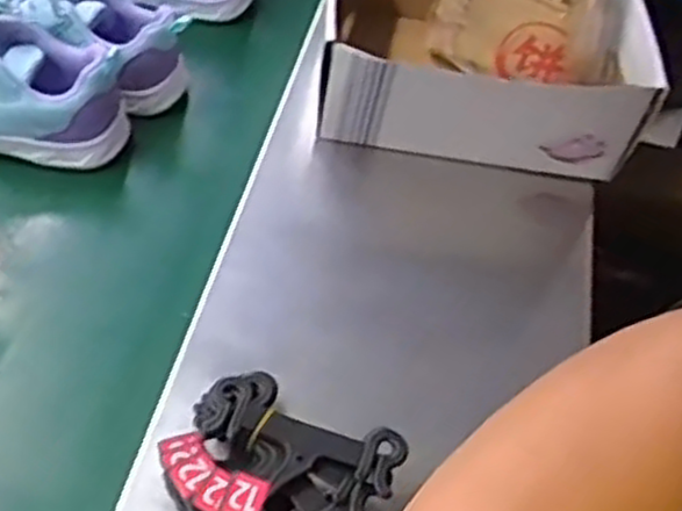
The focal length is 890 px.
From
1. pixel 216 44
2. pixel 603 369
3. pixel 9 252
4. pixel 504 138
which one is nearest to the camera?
pixel 603 369

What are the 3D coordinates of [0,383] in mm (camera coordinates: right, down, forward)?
(-199, 75, 510)

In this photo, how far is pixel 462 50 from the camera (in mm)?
722

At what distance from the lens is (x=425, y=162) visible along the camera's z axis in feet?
2.19

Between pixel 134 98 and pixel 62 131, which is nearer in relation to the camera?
pixel 62 131

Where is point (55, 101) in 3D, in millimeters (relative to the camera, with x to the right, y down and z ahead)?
(-195, -105, 590)

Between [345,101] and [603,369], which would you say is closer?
[603,369]

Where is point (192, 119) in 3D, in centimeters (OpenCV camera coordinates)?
(-11.9, -10.9, 70.3)

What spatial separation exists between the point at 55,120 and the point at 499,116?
30.8 cm

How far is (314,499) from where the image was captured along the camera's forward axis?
1.485 ft

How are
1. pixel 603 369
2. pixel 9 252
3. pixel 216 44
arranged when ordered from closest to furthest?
1. pixel 603 369
2. pixel 9 252
3. pixel 216 44

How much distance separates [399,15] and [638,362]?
0.49m

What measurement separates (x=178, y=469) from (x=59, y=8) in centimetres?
35.6

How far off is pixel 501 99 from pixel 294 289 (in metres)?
0.19

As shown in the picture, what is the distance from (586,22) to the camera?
675 millimetres

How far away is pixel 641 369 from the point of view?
36.2 centimetres

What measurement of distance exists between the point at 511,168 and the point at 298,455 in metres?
0.31

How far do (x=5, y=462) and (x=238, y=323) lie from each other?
0.525ft

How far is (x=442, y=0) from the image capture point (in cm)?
72.9

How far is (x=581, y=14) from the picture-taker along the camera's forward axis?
672 millimetres

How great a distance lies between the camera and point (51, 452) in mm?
511

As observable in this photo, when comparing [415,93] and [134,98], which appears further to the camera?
[134,98]

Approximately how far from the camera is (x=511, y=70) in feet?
2.31
